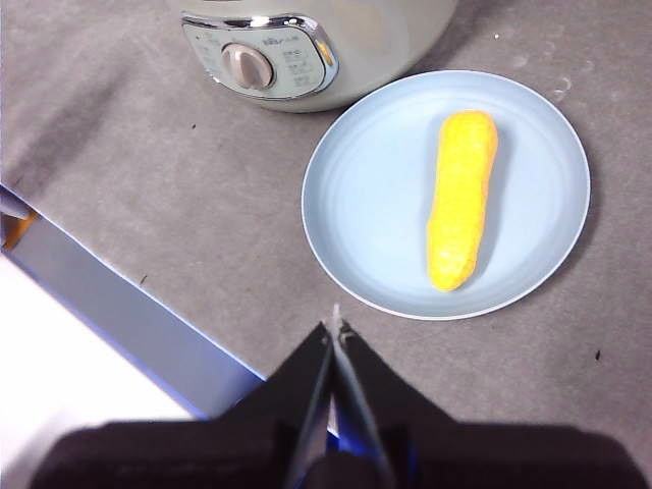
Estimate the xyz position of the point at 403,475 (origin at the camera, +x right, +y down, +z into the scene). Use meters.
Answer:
(0.009, 0.031, 0.061)

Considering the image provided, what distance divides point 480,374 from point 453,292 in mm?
54

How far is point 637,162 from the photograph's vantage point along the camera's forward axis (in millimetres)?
317

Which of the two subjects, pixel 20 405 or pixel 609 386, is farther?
pixel 20 405

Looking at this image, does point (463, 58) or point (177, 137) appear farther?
point (177, 137)

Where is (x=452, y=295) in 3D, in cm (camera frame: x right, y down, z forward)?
(8.0, 3.6, 30.8)

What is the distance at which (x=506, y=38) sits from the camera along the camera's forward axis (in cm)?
38.7

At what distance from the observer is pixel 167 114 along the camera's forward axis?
467 mm

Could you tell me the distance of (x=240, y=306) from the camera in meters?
0.36

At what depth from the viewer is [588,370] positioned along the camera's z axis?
0.28 metres

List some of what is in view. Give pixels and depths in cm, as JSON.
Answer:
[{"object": "plate", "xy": [346, 195], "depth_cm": 36.3}]

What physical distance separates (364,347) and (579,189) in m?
0.26

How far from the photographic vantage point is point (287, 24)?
301 millimetres

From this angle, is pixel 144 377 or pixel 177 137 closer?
pixel 144 377

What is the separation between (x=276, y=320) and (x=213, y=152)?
18.0 cm

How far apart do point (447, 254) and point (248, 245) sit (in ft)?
0.55

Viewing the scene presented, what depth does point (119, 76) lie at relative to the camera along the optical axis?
0.51 m

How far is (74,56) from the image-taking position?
1.809 ft
